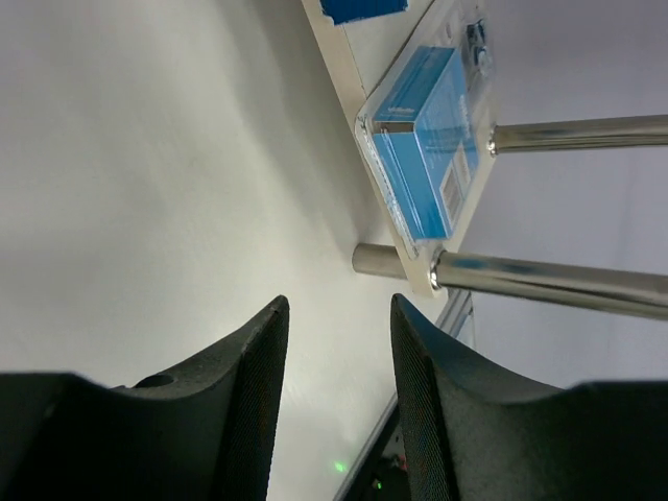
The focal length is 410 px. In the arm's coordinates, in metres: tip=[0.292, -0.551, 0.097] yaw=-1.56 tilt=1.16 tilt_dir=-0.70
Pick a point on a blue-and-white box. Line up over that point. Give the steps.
Blue-and-white box: at (423, 136)
Where the gripper would land: (190, 280)
Gap right in the picture ≈ 0.068 m
Gap up in the picture ≈ 0.068 m
Picture right, in the arm's axes = (cos(yaw), sin(yaw)) = (cos(-1.56), sin(-1.56)) = (0.011, -1.000)
Picture up, in the arm's axes = (-sin(yaw), cos(yaw)) = (1.000, 0.011)
Move = gap right * picture right + gap up * picture up = 0.068 * (0.011, -1.000) + 0.068 * (1.000, 0.011) = (0.069, -0.067) m
Target = tip + move = (0.292, -0.551) + (0.069, -0.067) = (0.361, -0.618) m
Length of the move = sqrt(0.069^2 + (-0.067)^2) = 0.096 m
Lined up before moving (within 0.02 m)? 0.096 >= 0.02, so no
